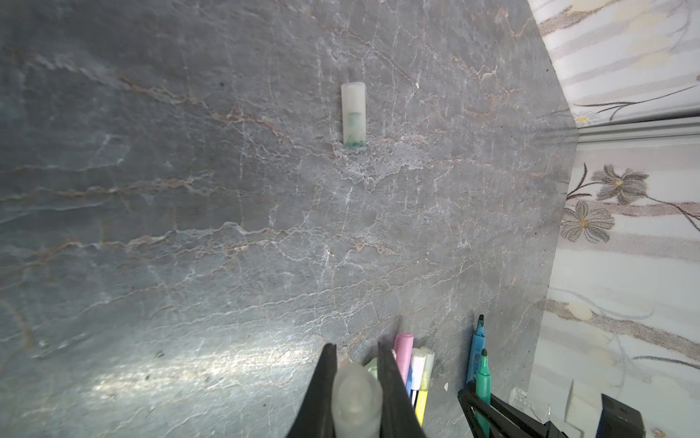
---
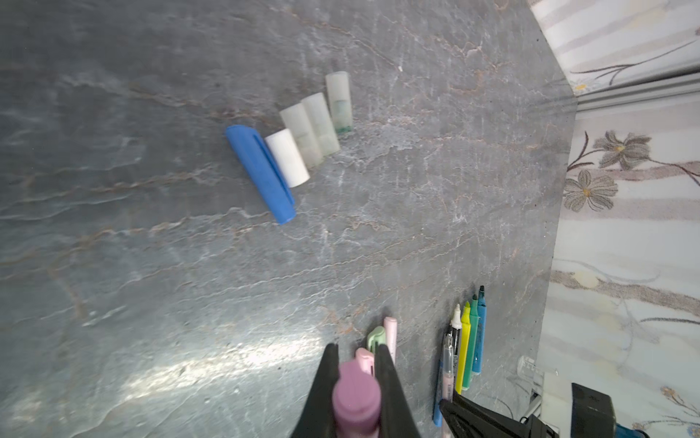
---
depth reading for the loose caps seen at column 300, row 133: 6in
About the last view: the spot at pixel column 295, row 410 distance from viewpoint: 7in
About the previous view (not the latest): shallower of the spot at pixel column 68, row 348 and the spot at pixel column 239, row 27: the spot at pixel column 68, row 348
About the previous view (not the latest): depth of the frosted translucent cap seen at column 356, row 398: 3in
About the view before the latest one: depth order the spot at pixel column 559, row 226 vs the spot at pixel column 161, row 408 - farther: the spot at pixel column 559, row 226
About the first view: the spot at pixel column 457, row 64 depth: 9in
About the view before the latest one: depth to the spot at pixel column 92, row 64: 4in
